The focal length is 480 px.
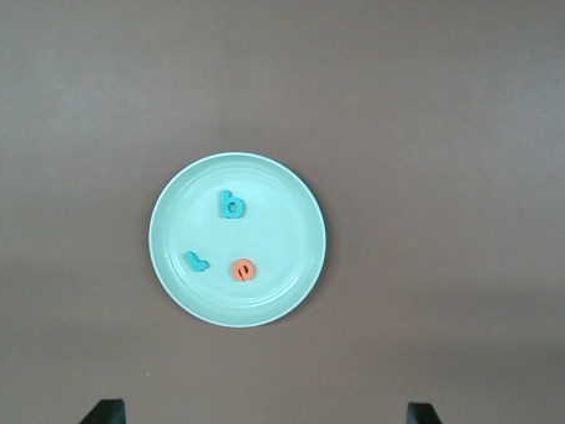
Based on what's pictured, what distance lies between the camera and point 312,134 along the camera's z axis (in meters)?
0.548

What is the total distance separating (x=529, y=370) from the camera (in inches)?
21.60

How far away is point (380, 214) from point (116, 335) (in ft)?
1.145

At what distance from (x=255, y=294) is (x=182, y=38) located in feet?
0.989

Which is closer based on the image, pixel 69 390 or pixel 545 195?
pixel 545 195

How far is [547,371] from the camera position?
547 millimetres

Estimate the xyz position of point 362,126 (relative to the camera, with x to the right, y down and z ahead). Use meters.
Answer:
(0.091, -0.096, 0.544)

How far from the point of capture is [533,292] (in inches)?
21.37

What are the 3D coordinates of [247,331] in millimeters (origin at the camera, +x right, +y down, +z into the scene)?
(-41, 144, 570)

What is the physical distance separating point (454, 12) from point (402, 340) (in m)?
0.376

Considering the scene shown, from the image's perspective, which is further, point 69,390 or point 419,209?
point 69,390

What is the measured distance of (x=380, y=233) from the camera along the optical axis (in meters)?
0.551

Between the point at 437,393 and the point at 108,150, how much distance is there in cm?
48.5

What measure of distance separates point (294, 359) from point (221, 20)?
15.72 inches

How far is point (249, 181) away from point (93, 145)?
0.614ft

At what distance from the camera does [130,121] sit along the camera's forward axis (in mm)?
561

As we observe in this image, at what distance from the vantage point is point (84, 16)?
0.556 m

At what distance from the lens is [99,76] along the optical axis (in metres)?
0.560

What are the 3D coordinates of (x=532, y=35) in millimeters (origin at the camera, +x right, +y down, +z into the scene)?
(276, -195, 524)

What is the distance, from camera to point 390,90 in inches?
21.22

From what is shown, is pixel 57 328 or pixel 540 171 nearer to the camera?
pixel 540 171
